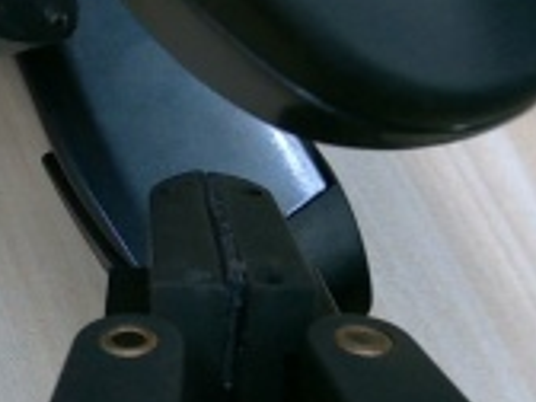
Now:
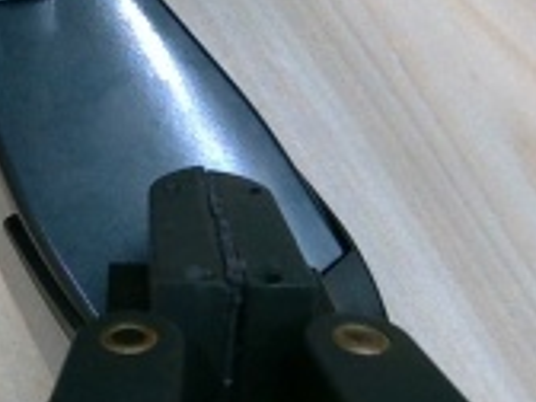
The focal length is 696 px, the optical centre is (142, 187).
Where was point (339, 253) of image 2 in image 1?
[322, 187]
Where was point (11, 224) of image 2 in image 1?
[49, 161]
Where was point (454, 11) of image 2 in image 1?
out of view
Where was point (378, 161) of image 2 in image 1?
hidden
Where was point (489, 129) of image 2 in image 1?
hidden
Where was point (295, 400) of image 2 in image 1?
on the gripper
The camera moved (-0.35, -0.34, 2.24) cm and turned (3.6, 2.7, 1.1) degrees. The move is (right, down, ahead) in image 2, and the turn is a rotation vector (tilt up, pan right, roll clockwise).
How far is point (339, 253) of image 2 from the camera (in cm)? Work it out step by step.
Match in image 1: (322, 187)
Lens distortion: small
Without the rotation = (322, 187) rotated by (-3.6, -2.7, -1.1) degrees = (288, 227)
Parallax in x = 288 − 339 = -51 px
Pixels from centre = 288 − 142 = 146 px
Depth = (focal length × move right − pixels from centre × move ahead) / parallax = (696 × (-0.35) − 146 × 2.24) / (-51) = (-243.6 − 327.04) / (-51) = -570.64 / (-51) = 11.2 cm
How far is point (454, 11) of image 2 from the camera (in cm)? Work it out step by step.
Match in image 1: out of view, so can't triangulate
Depth ≈ 16.0 cm
